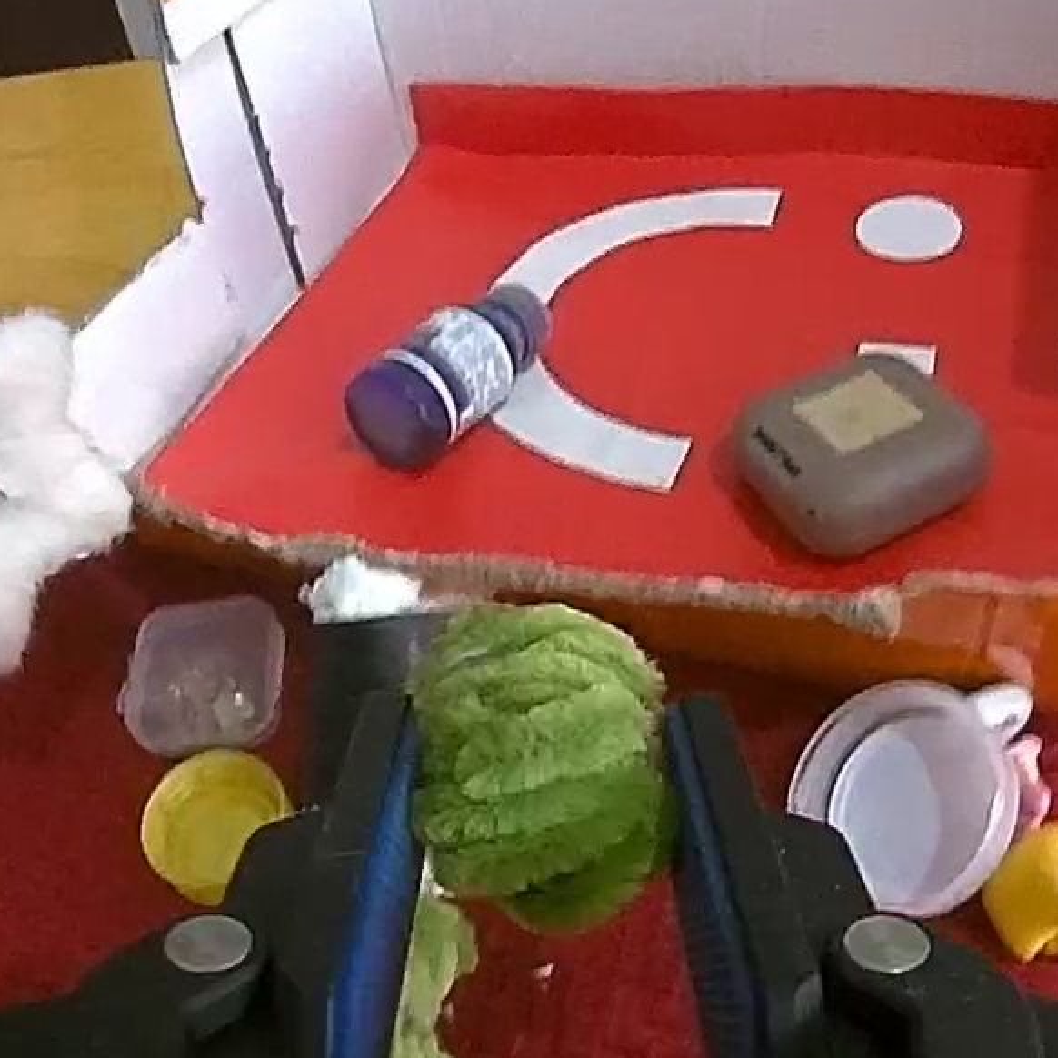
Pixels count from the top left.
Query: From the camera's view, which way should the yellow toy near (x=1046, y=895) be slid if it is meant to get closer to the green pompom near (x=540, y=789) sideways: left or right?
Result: Left
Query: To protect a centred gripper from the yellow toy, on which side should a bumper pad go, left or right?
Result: Right
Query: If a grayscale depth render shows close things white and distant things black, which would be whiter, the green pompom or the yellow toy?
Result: The green pompom
